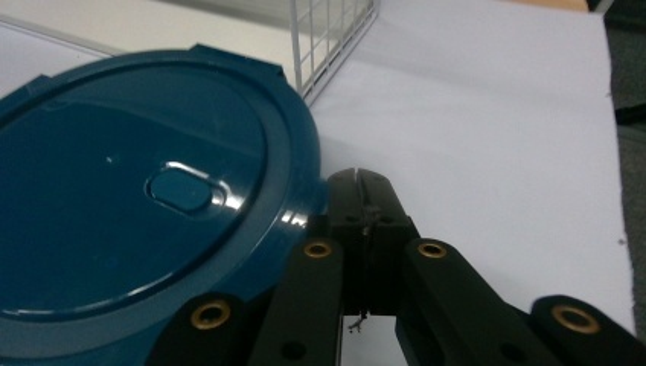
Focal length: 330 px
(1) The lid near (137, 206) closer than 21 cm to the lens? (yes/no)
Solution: Yes.
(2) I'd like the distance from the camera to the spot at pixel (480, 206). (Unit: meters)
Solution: 0.185 m.
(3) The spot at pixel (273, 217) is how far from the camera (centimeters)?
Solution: 9.4 cm.
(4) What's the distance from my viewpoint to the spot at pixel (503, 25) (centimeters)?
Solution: 30.2 cm.
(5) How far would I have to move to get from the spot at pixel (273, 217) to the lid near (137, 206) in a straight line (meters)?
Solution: 0.041 m.
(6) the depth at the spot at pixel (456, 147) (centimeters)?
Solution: 21.2 cm.
